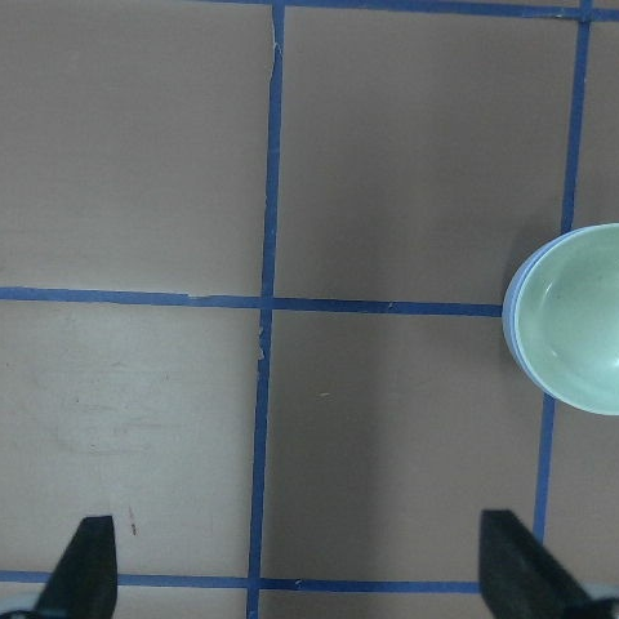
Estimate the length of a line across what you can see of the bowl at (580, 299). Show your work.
True size ≈ 13.0 cm
Edge pixels: (579, 228), (579, 408)
Size in pixels = 408 − 228 = 180 px
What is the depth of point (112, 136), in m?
0.474
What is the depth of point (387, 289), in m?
0.489
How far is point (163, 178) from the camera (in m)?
0.478
